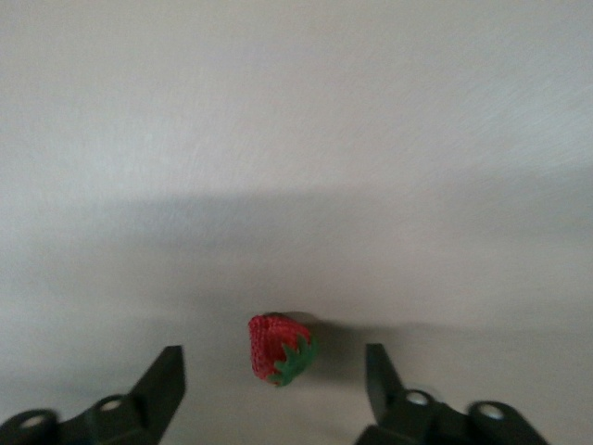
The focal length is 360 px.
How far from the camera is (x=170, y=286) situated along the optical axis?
0.21 metres

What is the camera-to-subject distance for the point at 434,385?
0.18 meters

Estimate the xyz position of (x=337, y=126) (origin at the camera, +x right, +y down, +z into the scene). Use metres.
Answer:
(0.019, -0.047, 0.173)

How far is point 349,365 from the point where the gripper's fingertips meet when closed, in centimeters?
4.6

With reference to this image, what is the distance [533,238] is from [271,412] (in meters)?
0.16

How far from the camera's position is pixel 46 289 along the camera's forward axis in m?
0.23

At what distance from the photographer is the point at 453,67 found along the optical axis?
0.16 m

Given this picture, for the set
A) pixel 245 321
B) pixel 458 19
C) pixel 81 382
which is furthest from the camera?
pixel 81 382

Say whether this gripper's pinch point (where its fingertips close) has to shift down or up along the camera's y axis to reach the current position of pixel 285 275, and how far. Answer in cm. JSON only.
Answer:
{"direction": "up", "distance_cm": 3.3}

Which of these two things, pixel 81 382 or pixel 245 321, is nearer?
pixel 245 321

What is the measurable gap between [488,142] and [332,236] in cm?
8.3

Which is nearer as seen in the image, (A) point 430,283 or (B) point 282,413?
(A) point 430,283

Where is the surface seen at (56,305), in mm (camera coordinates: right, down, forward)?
(-156, 53, 229)

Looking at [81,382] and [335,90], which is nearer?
[335,90]

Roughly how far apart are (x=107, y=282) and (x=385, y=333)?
0.547ft

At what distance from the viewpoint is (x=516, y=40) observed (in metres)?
0.15

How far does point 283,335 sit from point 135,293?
0.334ft

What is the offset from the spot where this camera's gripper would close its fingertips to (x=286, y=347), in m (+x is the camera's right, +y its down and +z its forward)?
(0.005, -0.001, 0.007)

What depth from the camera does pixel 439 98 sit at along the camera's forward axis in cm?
16.1

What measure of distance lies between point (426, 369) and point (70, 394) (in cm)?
23.0

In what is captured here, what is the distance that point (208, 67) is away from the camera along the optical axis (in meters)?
0.18

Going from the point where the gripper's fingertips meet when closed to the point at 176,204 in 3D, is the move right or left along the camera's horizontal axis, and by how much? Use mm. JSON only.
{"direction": "left", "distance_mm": 57}

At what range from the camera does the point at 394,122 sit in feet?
0.55

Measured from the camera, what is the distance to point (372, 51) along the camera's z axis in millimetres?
163

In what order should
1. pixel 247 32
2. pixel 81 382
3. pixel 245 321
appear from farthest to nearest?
1. pixel 81 382
2. pixel 245 321
3. pixel 247 32

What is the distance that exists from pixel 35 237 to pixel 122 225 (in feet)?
0.22

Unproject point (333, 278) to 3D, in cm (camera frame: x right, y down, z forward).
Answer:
(1.7, 2.8, 18.2)
